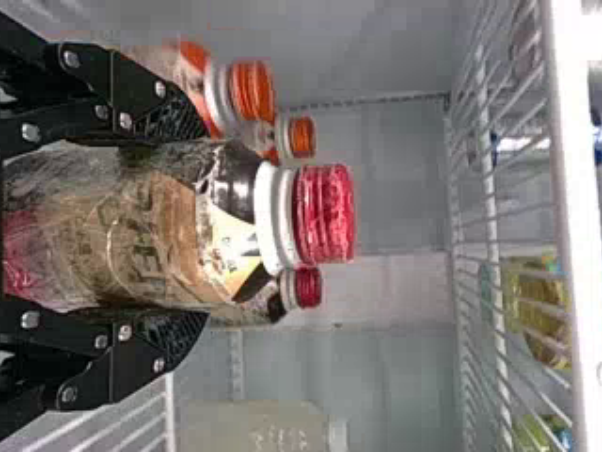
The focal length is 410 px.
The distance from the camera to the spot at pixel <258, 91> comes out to 24.1 cm.
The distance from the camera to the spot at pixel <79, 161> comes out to 15.5 cm.
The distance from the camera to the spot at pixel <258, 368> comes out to 54.0 cm.
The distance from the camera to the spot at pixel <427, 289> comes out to 48.4 cm.
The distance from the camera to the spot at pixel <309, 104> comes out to 50.5 cm.
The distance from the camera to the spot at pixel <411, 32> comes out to 33.9 cm.
